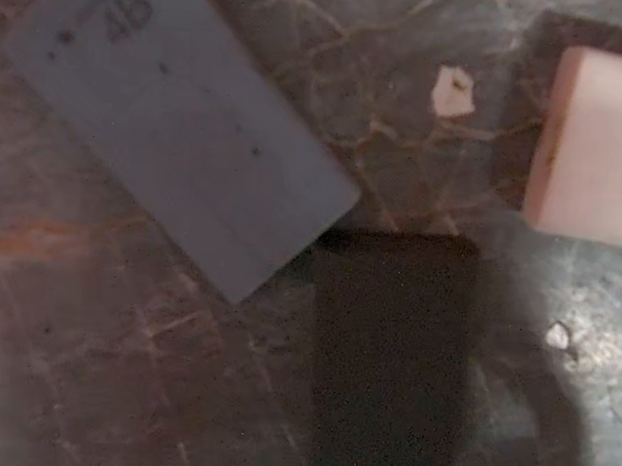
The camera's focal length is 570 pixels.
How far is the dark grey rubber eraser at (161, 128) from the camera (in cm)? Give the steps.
True span ≈ 2.4 cm
Edges: (113, 171), (247, 53)
Span in pixels = √((247 − 113)² + (171 − 53)²) = 179 px
Distance = focal length × true span ÷ span in pixels = 570 × 2.4 ÷ 179 = 7.6 cm
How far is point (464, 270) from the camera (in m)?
0.085
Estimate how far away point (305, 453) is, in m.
0.104
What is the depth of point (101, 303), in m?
0.093
